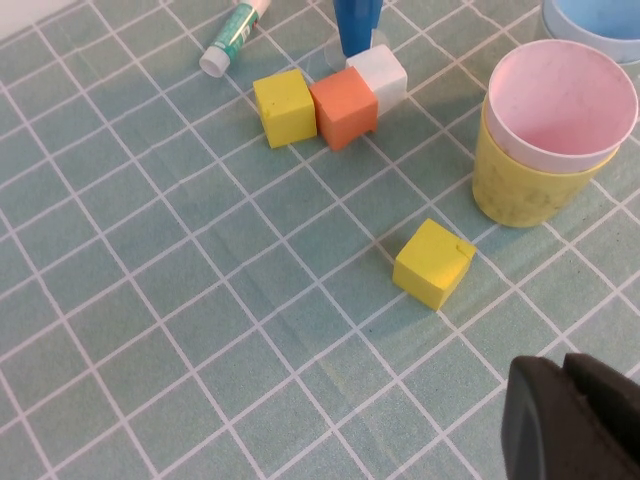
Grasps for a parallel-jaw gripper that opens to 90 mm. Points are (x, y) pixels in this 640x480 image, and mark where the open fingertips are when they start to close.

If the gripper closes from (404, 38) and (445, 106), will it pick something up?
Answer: No

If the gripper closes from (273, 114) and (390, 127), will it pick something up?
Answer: No

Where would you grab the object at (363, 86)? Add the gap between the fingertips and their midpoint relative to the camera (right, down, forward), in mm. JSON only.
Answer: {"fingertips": [[324, 150], [383, 122]], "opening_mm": 49, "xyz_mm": [23, -80, 434]}

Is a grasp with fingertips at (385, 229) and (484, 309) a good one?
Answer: Yes

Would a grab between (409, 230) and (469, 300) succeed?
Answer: Yes

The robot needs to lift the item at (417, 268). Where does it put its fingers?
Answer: [[392, 247], [470, 298]]

